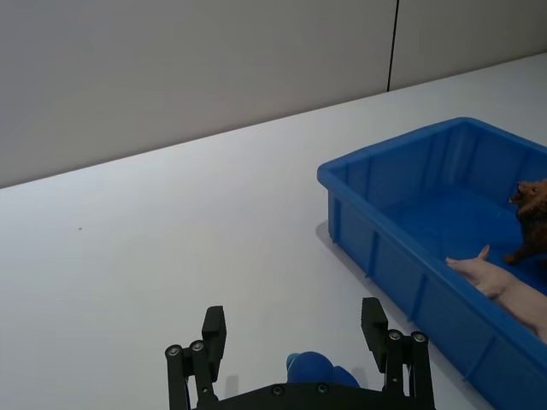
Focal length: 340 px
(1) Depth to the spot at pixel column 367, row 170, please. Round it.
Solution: around 0.28 m
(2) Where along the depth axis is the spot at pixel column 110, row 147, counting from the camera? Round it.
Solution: around 0.43 m
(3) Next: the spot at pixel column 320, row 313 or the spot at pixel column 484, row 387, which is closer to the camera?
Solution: the spot at pixel column 484, row 387
